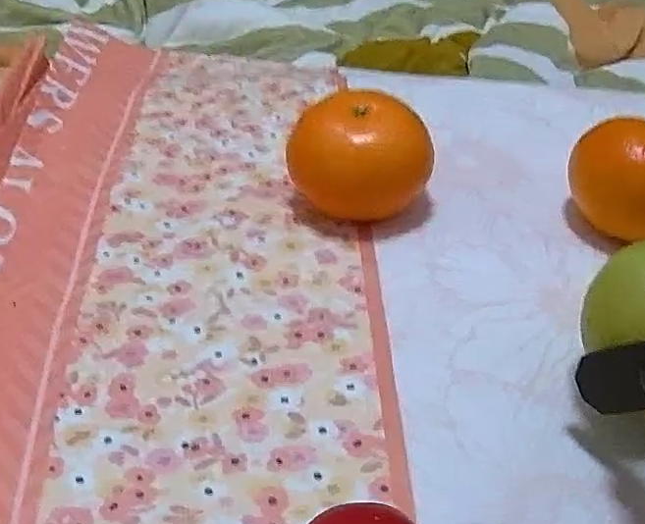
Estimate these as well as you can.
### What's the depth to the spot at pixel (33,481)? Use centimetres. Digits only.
20.1

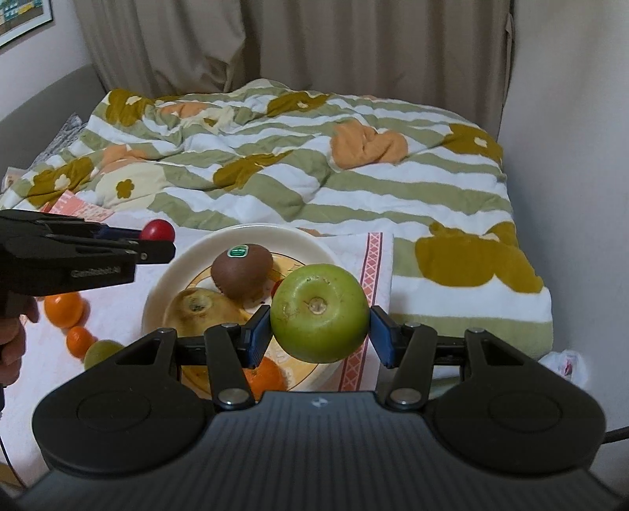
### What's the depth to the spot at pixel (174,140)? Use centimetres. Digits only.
89.7

